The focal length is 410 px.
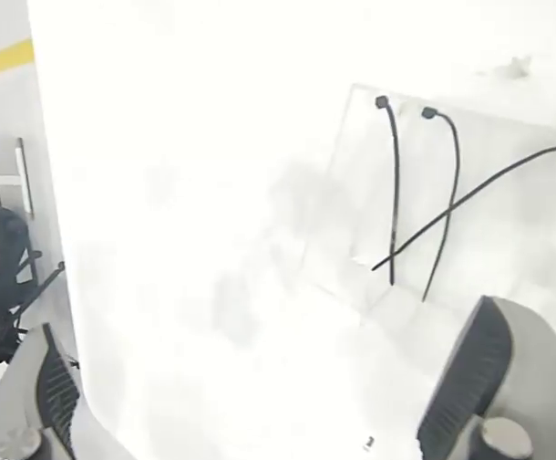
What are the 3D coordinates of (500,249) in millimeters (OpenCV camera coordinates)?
(96, 11, 183)

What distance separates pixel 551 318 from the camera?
6.78 inches

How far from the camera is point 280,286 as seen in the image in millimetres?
272

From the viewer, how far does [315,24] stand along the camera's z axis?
9.41 inches

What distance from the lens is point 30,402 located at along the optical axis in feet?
0.263

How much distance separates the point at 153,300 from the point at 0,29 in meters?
2.711

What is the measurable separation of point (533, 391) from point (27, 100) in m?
2.749

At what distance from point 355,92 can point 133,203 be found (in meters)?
0.246

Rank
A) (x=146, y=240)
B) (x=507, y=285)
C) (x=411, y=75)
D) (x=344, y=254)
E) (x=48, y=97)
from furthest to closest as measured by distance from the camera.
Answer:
(x=48, y=97)
(x=146, y=240)
(x=344, y=254)
(x=411, y=75)
(x=507, y=285)

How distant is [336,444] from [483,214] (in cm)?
16.8

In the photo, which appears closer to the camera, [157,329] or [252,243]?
[252,243]

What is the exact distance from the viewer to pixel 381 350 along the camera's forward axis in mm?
225

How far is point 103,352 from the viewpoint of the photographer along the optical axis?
1.579 feet

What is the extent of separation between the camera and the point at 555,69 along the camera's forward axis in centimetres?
17.0

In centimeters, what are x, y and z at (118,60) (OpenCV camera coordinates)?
(-14.3, -14.5, 37.9)

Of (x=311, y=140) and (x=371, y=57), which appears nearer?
(x=371, y=57)

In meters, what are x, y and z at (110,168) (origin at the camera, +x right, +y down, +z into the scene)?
(-0.169, -0.058, 0.411)

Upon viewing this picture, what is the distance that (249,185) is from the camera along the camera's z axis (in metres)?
0.283

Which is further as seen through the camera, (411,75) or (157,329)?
(157,329)

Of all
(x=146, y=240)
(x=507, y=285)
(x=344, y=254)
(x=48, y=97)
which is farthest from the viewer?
(x=48, y=97)

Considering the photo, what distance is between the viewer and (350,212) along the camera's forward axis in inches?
9.14

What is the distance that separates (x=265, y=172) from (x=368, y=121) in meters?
0.076

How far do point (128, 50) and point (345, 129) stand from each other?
0.231 meters
